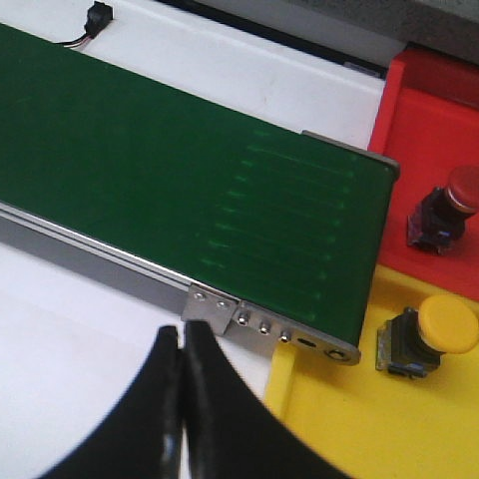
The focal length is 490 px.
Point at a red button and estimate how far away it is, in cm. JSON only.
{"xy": [473, 187], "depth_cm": 36.1}
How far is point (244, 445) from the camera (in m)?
0.068
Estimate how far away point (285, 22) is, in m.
0.521
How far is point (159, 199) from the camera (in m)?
0.344
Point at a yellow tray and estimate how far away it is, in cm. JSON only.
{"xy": [381, 424], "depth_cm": 34.9}
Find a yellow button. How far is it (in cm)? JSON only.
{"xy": [448, 324], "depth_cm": 30.9}
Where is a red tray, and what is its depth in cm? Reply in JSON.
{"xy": [439, 119], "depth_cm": 49.6}
